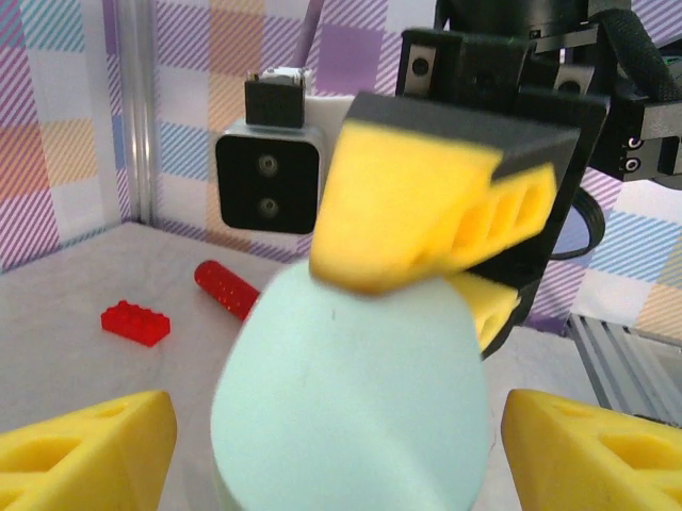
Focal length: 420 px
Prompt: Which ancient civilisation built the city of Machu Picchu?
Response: Machu Picchu was built by the Inca civilisation.

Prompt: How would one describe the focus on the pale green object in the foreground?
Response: Soft and somewhat blurry

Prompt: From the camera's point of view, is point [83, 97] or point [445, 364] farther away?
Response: point [83, 97]

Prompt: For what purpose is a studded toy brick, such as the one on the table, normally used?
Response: Building toy models

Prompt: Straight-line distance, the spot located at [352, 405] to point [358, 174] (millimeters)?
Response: approx. 43 mm

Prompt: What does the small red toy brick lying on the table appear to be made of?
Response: It appears to be made of plastic.

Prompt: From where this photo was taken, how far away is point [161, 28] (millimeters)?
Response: approx. 641 mm

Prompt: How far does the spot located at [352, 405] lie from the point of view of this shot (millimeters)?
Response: approx. 59 mm

